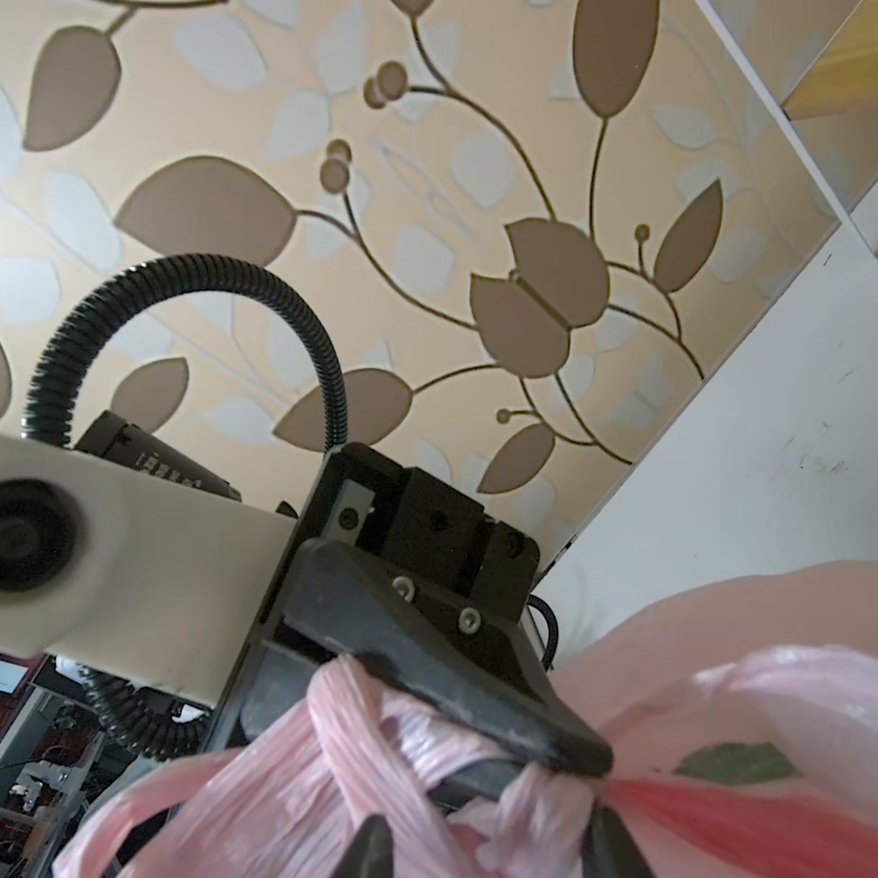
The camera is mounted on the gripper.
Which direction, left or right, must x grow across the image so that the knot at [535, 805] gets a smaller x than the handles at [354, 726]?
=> Left
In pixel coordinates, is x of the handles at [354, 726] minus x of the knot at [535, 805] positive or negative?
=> Negative
